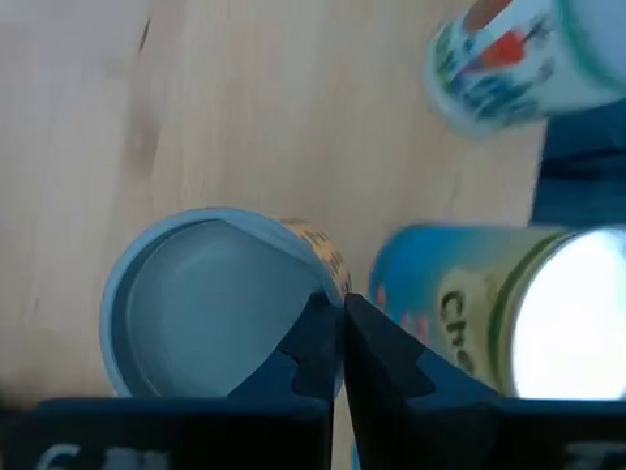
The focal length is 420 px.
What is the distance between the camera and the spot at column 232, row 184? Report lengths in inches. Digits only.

7.4

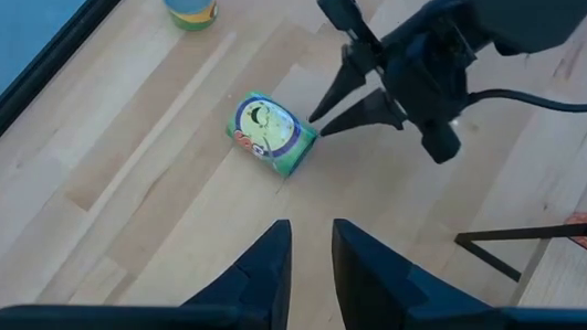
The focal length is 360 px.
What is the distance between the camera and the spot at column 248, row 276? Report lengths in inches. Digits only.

2.7

